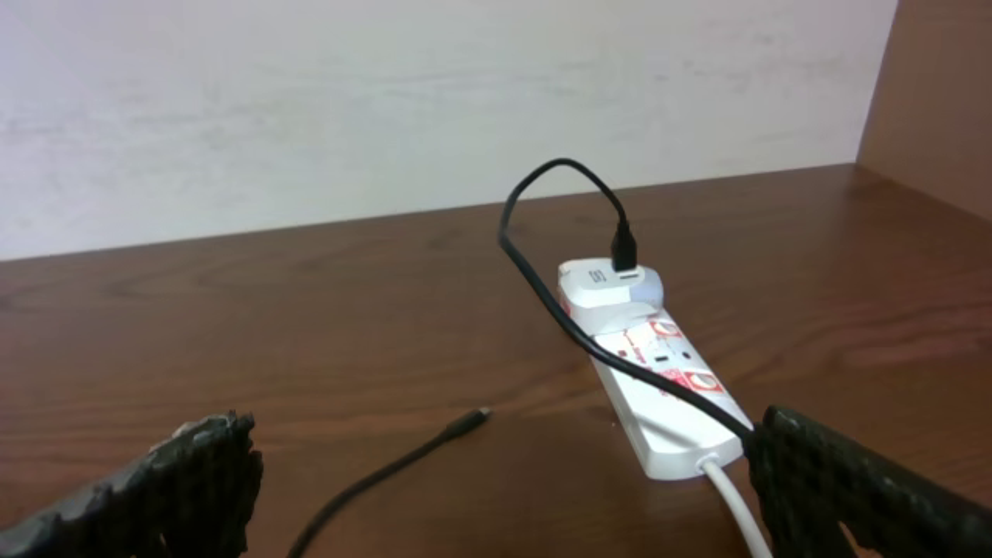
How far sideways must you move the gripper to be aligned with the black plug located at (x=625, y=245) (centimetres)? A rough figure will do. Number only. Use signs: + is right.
9
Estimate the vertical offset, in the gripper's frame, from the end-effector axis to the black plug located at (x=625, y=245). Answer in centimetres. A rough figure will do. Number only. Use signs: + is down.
5
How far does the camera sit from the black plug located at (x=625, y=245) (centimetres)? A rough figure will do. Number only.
34
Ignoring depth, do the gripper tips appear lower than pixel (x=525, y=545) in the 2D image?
no
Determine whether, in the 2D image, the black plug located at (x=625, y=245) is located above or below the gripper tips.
above
